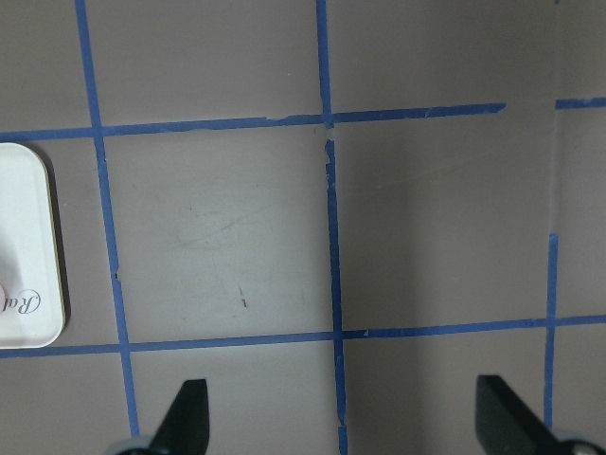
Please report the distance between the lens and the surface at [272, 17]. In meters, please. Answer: The surface at [272, 17] sits about 0.439 m away.
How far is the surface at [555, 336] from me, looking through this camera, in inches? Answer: It's roughly 19.6 in from the lens.
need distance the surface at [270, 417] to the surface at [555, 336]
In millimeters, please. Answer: About 340 mm.
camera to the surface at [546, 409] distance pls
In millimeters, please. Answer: Around 514 mm.
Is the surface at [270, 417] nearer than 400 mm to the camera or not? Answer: No.
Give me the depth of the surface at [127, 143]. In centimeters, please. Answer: Estimated at 45.9 cm.
